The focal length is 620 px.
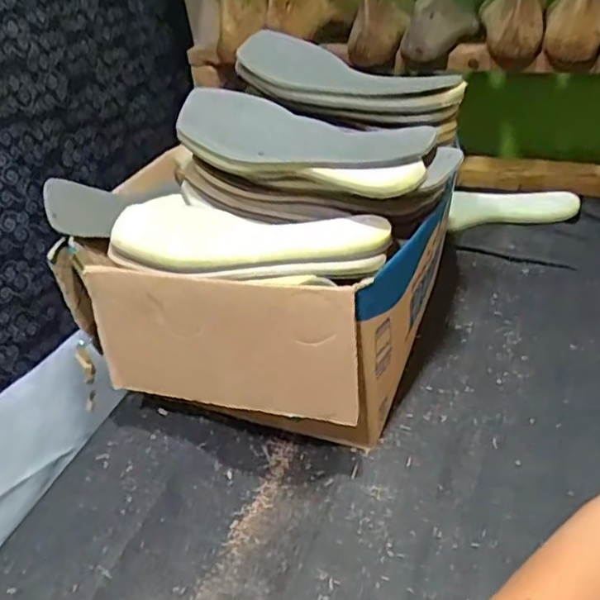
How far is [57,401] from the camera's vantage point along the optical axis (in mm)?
790

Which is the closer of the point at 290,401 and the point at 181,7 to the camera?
the point at 290,401

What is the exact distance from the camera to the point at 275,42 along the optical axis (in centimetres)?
67.0

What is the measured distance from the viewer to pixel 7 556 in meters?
0.49

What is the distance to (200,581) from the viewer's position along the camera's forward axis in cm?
49.9

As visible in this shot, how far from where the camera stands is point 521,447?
53.1 cm

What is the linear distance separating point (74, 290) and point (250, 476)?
23.7 cm

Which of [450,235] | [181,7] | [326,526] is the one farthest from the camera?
[181,7]

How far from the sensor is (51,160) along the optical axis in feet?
2.35

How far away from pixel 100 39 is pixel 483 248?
54.1cm

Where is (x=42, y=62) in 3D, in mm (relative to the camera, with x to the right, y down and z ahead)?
(-285, -263, 689)

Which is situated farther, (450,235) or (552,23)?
(450,235)

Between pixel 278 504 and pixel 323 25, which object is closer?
pixel 278 504

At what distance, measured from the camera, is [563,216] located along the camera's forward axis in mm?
780

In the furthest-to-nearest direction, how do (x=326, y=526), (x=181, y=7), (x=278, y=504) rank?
1. (x=181, y=7)
2. (x=278, y=504)
3. (x=326, y=526)

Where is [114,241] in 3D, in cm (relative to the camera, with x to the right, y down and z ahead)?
(-16.3, -5.1, 54.6)

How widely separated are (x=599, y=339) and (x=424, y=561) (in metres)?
0.30

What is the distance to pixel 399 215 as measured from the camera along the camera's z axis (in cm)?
53.2

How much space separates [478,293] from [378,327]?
25.1 centimetres

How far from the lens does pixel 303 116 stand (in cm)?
60.2

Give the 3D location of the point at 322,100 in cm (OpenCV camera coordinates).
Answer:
(2.1, -18.6, 58.0)

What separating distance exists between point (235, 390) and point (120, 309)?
11.7 centimetres

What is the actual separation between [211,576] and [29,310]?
383 millimetres
